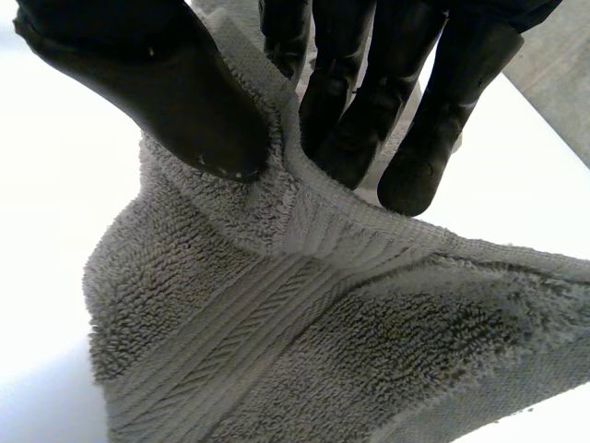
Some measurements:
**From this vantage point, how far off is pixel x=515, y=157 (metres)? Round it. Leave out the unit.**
0.53

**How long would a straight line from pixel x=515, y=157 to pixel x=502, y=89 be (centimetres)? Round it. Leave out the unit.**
18

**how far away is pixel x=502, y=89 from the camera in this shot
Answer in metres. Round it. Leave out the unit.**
0.64

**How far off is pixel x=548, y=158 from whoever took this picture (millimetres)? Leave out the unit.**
558

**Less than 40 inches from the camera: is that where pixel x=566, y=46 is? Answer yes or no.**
Yes.

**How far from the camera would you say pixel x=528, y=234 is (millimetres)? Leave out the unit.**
440

